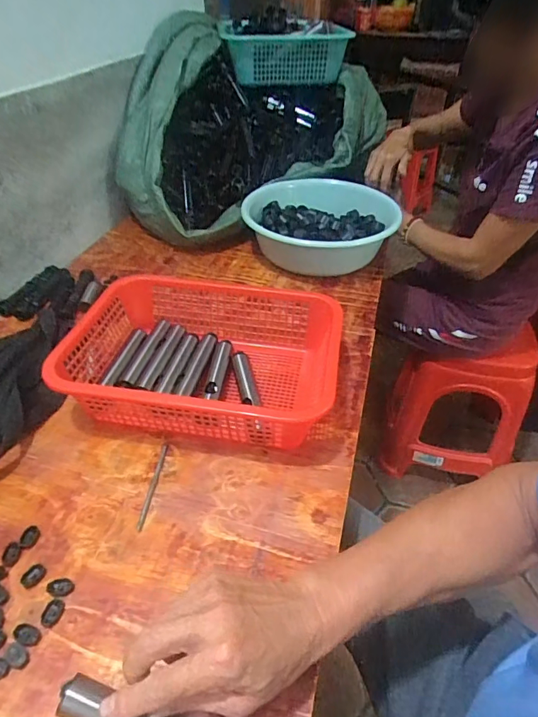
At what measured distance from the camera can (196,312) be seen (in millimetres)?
688

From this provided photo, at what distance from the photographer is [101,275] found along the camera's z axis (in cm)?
85.4

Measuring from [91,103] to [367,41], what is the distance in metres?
1.066

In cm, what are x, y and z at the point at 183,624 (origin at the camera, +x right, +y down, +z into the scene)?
(-5.7, 17.7, 30.0)

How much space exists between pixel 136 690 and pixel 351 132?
1072 mm

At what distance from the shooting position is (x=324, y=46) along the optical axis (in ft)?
2.852

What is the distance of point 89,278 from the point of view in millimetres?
821

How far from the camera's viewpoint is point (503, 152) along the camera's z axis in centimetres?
75.8

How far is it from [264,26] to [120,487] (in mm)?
1069

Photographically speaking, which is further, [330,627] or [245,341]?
[245,341]

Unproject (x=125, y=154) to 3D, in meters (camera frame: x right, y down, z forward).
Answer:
(-0.295, -0.419, 0.921)

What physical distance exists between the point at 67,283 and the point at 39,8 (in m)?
0.880

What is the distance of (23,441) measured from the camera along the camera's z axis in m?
0.551

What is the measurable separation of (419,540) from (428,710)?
0.692 ft

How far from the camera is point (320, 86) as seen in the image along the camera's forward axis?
1025 millimetres

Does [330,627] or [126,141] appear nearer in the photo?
[330,627]

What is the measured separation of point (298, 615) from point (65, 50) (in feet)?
4.777

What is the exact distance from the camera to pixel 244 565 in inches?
17.26

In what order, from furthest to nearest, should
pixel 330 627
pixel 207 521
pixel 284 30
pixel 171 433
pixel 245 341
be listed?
1. pixel 284 30
2. pixel 245 341
3. pixel 171 433
4. pixel 207 521
5. pixel 330 627

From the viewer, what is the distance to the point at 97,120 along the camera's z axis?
88.9cm

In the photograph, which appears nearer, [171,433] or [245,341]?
[171,433]

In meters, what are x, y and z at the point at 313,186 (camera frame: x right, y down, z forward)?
(0.095, -0.366, 0.959)

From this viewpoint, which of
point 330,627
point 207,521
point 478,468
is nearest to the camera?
point 330,627
